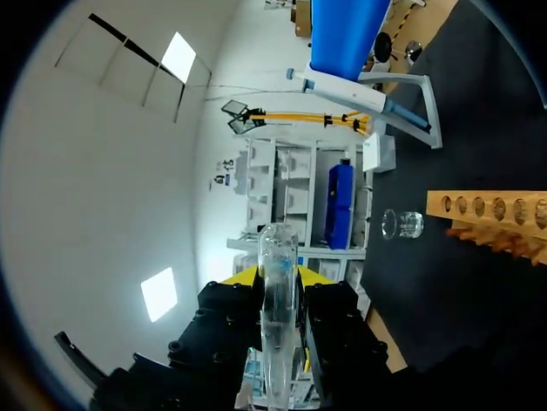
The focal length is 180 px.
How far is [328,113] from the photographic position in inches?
85.11

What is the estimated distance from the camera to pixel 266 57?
2.237 metres

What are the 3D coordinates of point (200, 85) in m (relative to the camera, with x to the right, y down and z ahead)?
(-1.138, -1.822, 2.234)

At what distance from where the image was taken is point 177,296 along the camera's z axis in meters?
2.169

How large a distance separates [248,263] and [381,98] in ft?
6.826

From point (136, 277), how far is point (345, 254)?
2264mm

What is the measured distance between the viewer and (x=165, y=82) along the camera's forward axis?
1.525 meters

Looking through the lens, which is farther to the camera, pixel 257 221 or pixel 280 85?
pixel 280 85

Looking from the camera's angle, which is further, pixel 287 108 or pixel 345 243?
pixel 287 108

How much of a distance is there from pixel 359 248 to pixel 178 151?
98.51 inches

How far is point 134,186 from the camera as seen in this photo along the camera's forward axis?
145.4cm

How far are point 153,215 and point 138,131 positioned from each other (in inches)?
37.44

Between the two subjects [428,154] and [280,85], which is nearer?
[428,154]

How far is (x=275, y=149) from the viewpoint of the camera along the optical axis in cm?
181.8

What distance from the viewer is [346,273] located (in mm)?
2060

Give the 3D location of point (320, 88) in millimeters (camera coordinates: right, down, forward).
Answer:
(64, -161, 212)

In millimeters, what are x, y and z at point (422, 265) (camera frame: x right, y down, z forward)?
(312, 131, 279)

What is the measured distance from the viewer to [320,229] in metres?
2.313

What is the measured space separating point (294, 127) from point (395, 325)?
2.355 metres

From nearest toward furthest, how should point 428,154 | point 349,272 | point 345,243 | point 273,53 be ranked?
point 428,154
point 345,243
point 349,272
point 273,53

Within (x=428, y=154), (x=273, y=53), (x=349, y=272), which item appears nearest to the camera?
(x=428, y=154)

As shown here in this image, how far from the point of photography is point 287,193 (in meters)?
1.823

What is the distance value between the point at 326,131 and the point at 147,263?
2.736 m
